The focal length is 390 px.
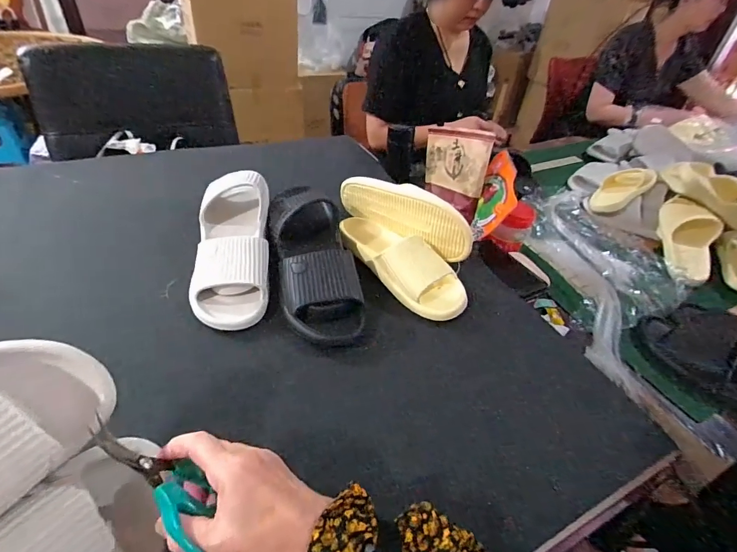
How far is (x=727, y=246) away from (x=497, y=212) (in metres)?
0.982

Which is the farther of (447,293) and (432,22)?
(432,22)

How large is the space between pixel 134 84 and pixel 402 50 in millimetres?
845

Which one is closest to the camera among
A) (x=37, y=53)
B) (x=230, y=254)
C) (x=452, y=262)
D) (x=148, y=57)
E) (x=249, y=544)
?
(x=249, y=544)

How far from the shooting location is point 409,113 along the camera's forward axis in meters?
1.370

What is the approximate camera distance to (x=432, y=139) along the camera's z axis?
87.9 cm

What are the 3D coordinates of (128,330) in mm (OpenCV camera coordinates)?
(-325, 75, 528)

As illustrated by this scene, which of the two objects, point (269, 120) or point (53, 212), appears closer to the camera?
point (53, 212)

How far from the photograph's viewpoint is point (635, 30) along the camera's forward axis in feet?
5.996

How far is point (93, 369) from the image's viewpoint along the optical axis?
318 millimetres

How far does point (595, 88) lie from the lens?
6.982 feet

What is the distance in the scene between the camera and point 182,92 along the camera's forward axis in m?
1.233

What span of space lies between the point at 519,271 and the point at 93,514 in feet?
2.410

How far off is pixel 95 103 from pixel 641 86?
2434mm

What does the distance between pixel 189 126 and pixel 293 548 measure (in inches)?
52.35

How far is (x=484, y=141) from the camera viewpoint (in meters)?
0.743

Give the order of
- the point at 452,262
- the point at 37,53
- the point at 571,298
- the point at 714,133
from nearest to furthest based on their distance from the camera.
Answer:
the point at 452,262 → the point at 571,298 → the point at 37,53 → the point at 714,133

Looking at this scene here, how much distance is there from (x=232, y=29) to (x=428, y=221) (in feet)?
6.625

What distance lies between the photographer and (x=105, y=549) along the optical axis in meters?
0.277

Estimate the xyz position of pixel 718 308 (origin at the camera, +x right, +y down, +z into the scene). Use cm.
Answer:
(69.5, 6.4, 77.2)

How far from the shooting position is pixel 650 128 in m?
1.467

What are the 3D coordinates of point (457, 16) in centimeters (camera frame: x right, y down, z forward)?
(27.3, -79.9, 119.5)

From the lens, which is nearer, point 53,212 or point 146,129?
point 53,212
